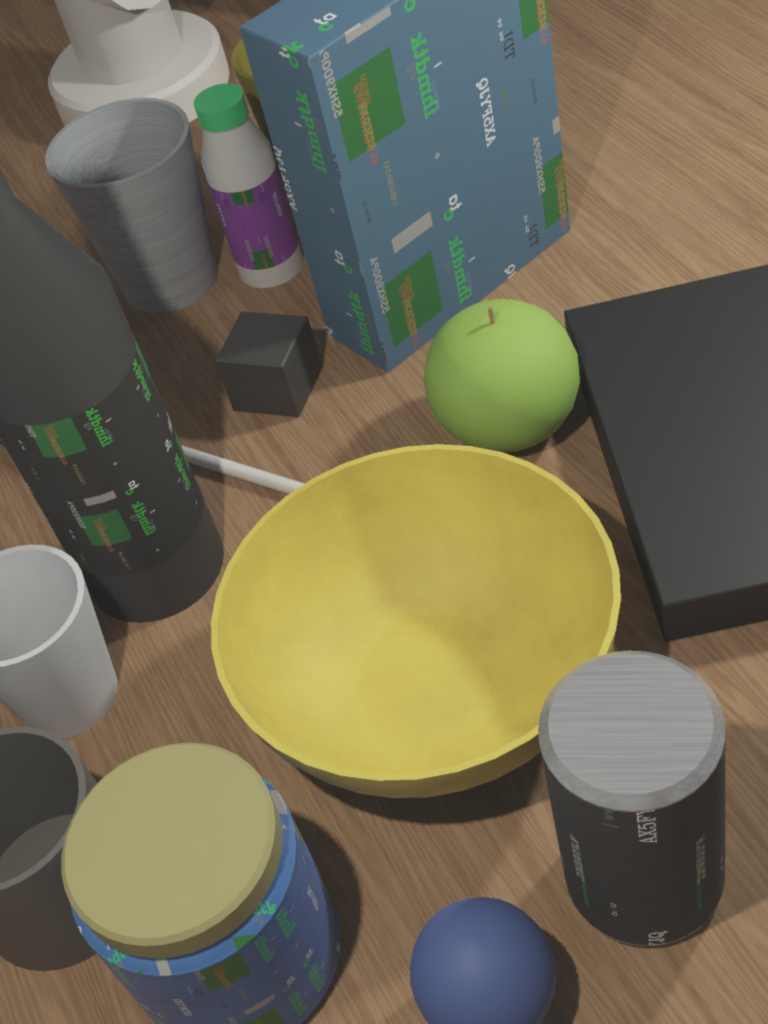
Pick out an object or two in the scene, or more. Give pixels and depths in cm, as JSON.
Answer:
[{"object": "cup", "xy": [143, 207], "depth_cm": 81.0}, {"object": "bowl", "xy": [413, 617], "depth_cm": 68.3}]

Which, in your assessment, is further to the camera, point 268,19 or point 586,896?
point 268,19

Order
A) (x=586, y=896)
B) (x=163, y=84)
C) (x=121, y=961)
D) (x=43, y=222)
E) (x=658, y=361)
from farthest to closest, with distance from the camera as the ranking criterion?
1. (x=163, y=84)
2. (x=658, y=361)
3. (x=43, y=222)
4. (x=586, y=896)
5. (x=121, y=961)

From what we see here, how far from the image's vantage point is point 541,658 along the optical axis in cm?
64.8

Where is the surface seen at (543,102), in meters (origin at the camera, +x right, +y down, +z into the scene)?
(0.091, -0.234, 0.783)

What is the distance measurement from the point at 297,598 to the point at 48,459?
0.452 ft

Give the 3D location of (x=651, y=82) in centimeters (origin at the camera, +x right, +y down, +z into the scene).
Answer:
(18.5, -29.7, 94.8)

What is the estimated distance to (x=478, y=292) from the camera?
2.715ft

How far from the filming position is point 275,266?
2.850 ft

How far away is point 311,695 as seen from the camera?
653mm

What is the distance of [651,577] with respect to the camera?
64.6cm

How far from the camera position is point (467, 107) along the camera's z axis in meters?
0.742

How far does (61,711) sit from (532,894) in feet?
0.787

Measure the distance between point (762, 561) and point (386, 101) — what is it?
297mm

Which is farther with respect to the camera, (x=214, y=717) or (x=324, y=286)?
(x=324, y=286)

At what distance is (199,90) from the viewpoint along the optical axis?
1.010 m

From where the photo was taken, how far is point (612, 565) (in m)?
0.600

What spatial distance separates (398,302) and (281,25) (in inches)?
6.72
